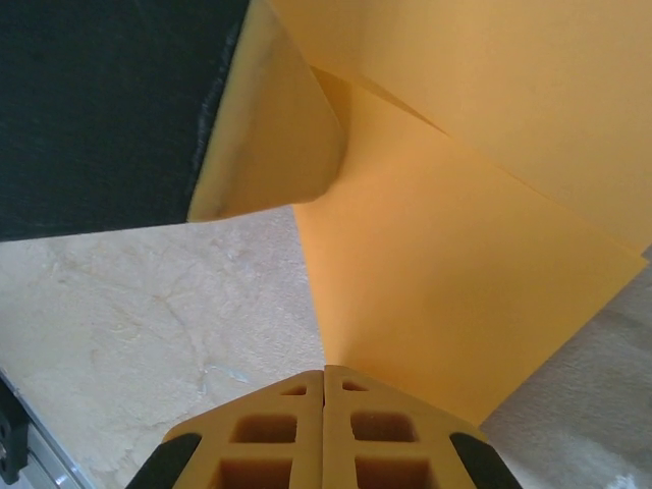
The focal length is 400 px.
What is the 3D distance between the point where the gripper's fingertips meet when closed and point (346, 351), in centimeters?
1.4

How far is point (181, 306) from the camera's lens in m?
0.14

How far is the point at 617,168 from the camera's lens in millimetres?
67

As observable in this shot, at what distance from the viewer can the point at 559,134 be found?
7.1cm

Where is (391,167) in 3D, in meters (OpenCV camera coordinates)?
(0.015, -0.016, 0.089)

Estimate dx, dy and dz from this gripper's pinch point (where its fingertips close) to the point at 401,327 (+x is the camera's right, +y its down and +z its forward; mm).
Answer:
(18, -13, 2)

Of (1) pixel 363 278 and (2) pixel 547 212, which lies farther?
(1) pixel 363 278

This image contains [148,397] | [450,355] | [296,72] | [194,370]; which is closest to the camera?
[296,72]

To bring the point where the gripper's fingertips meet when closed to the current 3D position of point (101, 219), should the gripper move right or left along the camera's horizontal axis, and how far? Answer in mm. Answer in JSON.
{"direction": "left", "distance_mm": 32}

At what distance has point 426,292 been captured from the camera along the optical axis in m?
0.09

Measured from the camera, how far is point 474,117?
7.8 cm

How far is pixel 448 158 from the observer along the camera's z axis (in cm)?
8.2

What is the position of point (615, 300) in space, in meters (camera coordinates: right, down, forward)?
(0.052, 0.010, 0.071)

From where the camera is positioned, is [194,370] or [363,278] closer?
[363,278]

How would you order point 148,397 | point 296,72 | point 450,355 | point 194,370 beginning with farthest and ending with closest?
point 148,397, point 194,370, point 450,355, point 296,72

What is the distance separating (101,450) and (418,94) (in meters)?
0.23

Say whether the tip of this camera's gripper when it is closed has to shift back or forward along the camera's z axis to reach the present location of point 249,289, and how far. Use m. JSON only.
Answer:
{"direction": "forward", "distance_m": 0.027}

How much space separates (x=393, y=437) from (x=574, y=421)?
3.8cm

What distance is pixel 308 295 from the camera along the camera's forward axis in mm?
109

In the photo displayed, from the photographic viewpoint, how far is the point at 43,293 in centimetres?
20.3

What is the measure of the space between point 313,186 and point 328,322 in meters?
0.04

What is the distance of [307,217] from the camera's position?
0.339ft

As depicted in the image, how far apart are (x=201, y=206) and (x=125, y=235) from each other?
10.6cm

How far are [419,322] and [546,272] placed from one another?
1.16 inches

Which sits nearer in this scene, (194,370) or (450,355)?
(450,355)

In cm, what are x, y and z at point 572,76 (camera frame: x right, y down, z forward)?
(4.2, -2.8, 6.8)

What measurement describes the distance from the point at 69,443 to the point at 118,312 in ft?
0.40
